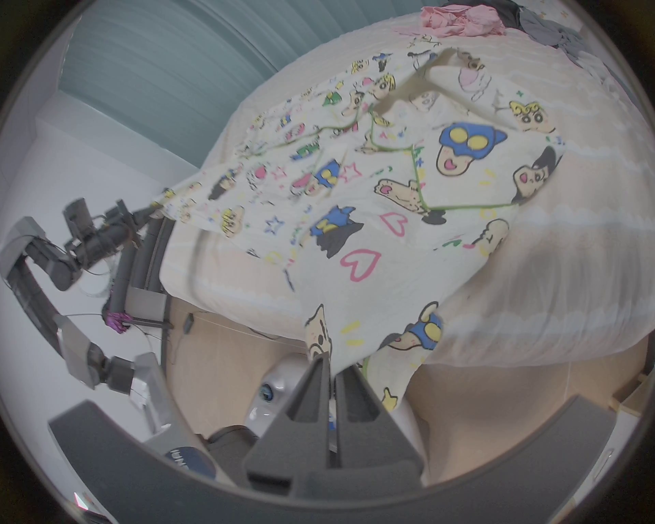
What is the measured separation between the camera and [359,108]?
0.661ft

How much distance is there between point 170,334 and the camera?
1.571 meters

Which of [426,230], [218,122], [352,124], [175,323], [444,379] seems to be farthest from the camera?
[175,323]

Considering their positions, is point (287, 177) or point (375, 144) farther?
point (287, 177)

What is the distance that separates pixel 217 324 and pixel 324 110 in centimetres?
128.0

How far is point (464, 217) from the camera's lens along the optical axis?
0.091m

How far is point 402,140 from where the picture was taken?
15.1 centimetres

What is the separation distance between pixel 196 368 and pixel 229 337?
608 mm

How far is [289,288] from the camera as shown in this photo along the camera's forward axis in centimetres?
18.2

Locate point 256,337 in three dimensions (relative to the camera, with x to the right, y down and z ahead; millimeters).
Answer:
(-355, 378, 813)

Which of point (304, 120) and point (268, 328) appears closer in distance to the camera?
point (268, 328)

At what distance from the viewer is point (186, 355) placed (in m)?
1.217

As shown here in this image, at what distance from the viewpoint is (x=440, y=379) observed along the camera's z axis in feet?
1.209

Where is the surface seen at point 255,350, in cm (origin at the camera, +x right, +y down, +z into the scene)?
(-35.8, 44.1, 79.3)

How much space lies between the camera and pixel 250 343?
2.709 ft

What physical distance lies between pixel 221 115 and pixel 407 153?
6.661ft

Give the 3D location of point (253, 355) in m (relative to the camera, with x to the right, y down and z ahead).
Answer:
(-0.368, 0.469, 0.786)

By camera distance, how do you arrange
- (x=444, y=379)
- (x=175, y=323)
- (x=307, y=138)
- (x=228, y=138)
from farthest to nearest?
(x=175, y=323)
(x=228, y=138)
(x=444, y=379)
(x=307, y=138)

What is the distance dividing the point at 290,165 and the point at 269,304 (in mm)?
194

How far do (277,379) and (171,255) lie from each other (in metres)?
0.646

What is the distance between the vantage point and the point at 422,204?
114 millimetres

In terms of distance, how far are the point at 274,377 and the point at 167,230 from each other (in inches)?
84.55
